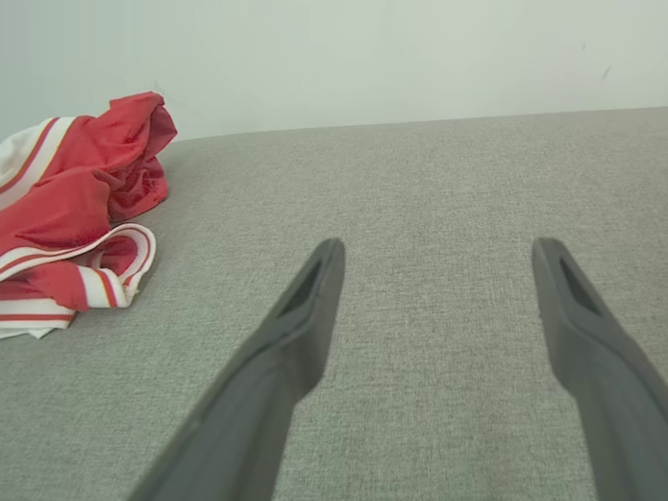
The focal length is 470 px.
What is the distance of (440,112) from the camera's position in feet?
2.015

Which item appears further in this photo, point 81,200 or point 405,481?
point 81,200

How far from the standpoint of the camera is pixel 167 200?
41.1cm

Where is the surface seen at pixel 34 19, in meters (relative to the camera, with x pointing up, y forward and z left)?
(0.290, 0.647, 0.372)

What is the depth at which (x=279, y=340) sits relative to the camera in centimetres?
8.1

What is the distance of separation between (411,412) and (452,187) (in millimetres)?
178

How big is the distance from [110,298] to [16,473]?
93mm

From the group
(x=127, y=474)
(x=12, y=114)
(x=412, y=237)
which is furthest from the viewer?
(x=12, y=114)

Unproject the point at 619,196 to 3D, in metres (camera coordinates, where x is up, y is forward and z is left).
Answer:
(0.036, 0.278, -0.189)

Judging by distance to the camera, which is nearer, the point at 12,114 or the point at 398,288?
the point at 398,288

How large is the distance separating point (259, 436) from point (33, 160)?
37.4 centimetres

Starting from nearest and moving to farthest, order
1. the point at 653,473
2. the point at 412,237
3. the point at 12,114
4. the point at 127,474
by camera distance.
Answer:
the point at 653,473 < the point at 127,474 < the point at 412,237 < the point at 12,114

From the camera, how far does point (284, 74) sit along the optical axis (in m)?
0.629

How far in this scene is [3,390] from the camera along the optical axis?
0.901 ft

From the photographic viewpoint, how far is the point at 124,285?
12.06 inches

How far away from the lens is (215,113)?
2.216 ft

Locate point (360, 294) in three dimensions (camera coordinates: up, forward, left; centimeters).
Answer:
(-2.4, 26.1, -1.6)

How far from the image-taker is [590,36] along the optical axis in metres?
0.527

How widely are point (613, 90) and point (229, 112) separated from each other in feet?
1.717

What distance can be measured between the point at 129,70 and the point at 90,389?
0.526m

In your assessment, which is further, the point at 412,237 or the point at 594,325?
the point at 412,237

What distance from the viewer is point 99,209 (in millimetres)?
336

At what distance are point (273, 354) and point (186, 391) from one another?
18.2 centimetres
